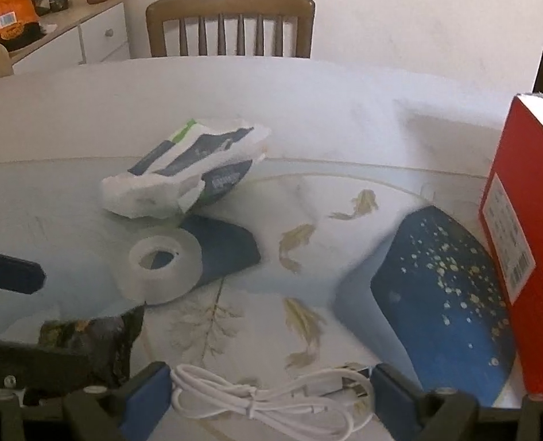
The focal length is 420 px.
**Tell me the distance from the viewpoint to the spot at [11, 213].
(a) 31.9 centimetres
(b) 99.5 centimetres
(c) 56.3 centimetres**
a

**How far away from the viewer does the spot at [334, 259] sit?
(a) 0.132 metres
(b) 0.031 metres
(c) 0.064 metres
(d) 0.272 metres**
d

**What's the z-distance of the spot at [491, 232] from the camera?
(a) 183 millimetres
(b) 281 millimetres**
b

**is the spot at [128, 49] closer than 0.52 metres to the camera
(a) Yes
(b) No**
b

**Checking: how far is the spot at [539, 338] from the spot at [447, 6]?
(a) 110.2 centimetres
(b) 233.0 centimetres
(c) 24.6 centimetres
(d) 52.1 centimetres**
a

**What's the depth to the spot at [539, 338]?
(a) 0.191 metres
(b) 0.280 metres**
a

